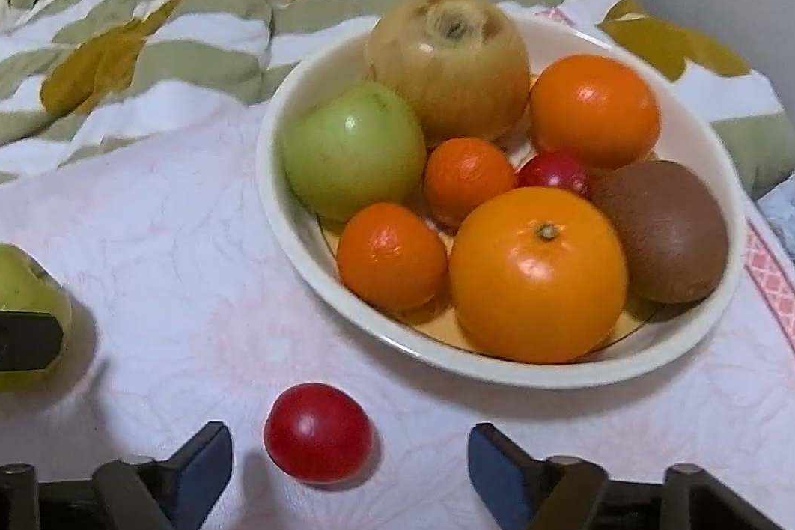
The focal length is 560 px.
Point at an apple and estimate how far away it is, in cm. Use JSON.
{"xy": [352, 153], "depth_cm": 18.6}
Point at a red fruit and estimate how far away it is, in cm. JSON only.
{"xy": [315, 433], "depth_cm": 16.1}
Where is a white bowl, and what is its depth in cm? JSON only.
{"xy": [685, 139], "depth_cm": 21.4}
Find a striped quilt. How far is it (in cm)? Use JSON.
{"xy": [86, 38], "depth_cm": 62.6}
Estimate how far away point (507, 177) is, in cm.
19.2
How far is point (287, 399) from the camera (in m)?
0.167
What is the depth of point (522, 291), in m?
0.156
